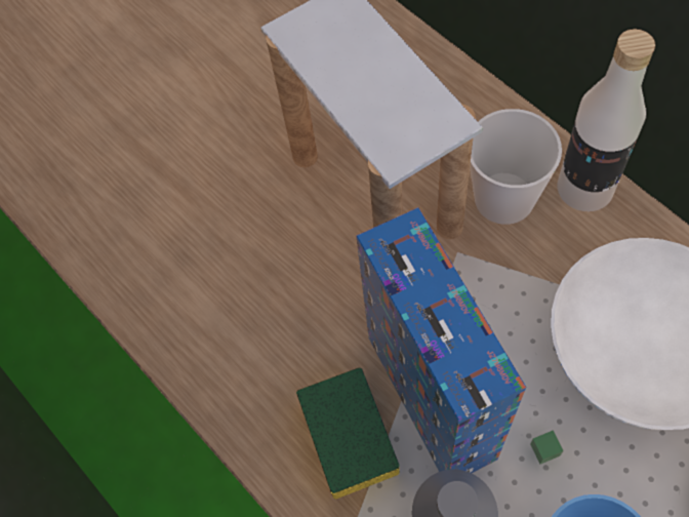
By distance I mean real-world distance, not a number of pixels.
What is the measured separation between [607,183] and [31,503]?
0.807 m

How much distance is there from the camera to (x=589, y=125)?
0.780 metres

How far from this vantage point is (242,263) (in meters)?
0.899

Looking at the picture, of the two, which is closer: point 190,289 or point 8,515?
point 190,289

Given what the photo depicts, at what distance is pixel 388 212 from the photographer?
0.758 meters

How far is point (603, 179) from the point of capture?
0.839m

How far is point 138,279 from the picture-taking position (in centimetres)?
89.9

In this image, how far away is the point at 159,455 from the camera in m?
1.712

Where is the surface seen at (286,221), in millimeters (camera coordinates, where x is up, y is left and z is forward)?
(40, 62, 918)

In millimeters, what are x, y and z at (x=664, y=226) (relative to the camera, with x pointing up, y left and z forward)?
(34, -333, 884)

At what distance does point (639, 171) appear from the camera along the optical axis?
1.420m

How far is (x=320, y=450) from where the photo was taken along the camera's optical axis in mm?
773

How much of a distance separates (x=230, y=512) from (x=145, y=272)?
887mm

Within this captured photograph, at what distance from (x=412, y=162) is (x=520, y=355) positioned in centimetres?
24.4

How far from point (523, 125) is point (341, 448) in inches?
14.33

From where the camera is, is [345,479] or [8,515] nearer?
[345,479]
